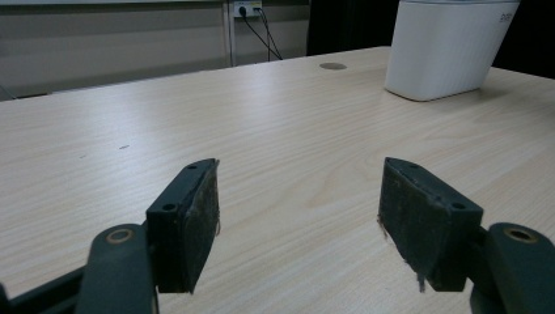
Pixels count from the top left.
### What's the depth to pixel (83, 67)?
129.0 cm

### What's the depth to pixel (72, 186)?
20.3 cm

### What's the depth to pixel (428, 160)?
24.3 cm

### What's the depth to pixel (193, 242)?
7.3 cm

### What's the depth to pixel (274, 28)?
164.8 cm

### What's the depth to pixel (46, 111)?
31.6 cm

